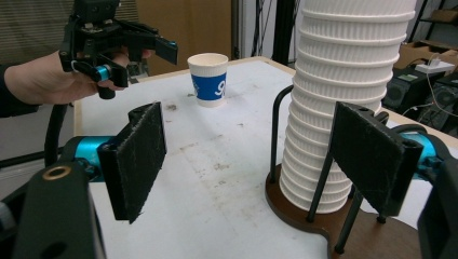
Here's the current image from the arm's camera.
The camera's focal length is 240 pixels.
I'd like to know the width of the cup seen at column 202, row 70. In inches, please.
2.5 inches.
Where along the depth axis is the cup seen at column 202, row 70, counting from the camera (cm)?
43.3 centimeters.
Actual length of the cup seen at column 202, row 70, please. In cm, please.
11.3 centimeters.
